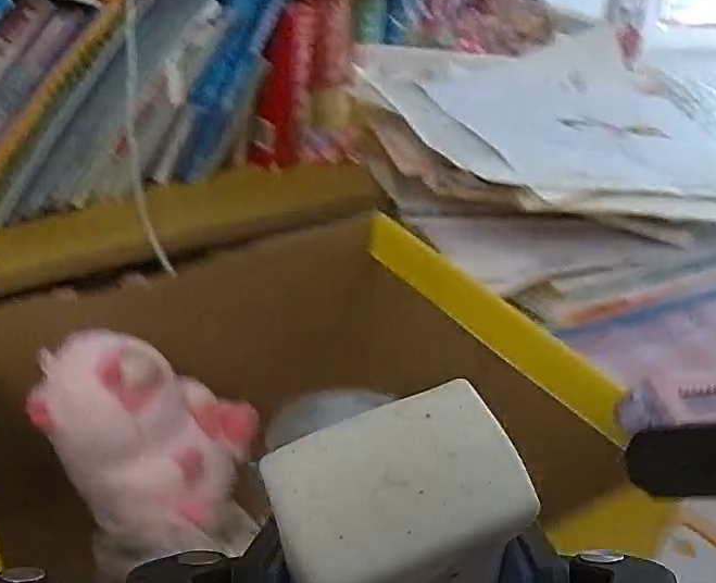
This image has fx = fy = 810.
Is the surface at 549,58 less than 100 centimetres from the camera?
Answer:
Yes
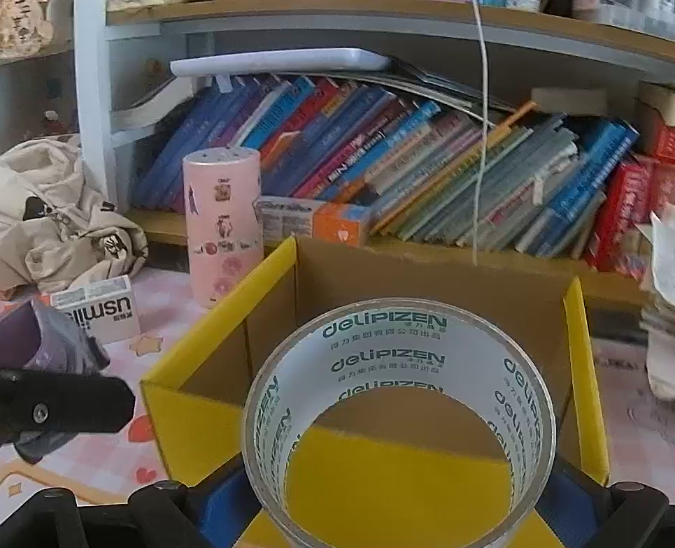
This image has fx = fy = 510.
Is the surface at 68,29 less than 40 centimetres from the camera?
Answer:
No
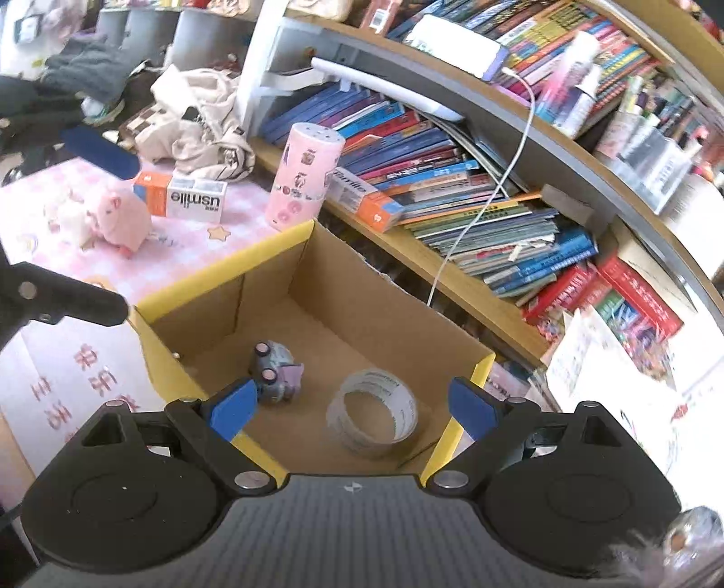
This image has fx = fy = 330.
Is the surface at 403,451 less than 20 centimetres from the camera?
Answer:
No
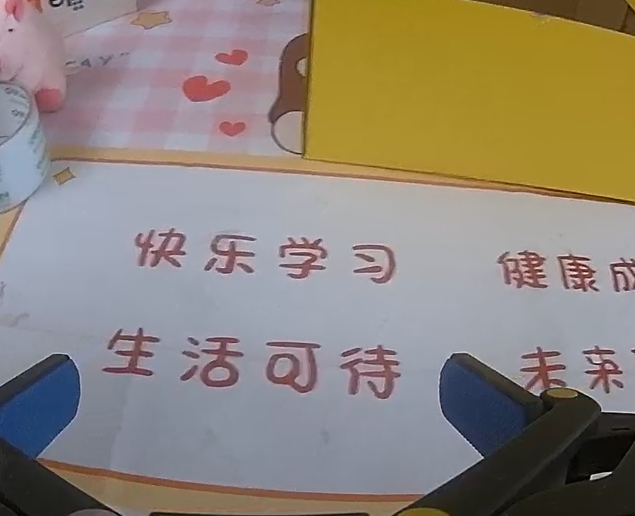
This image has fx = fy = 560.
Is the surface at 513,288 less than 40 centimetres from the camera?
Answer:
Yes
